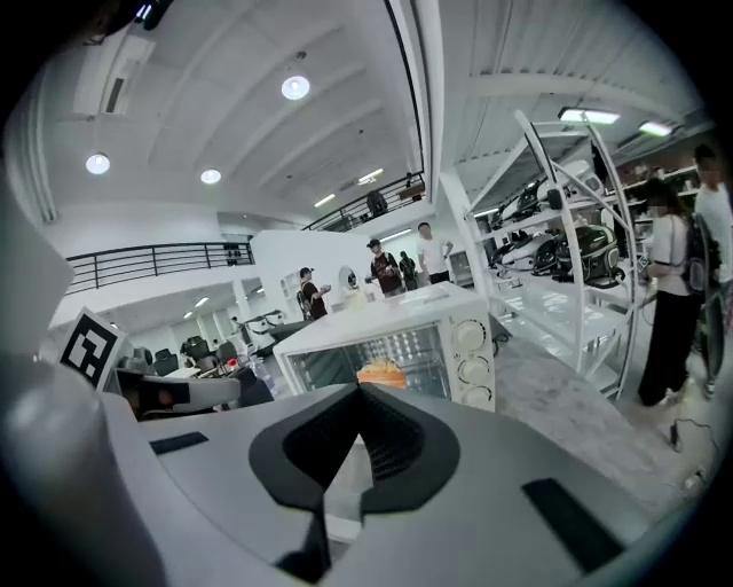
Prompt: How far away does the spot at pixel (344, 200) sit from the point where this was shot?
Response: 218.4 inches

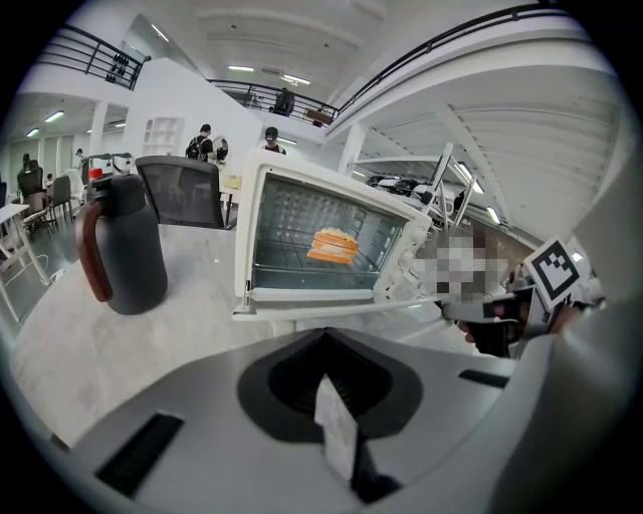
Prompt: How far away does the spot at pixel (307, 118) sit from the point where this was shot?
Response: 155.5 inches

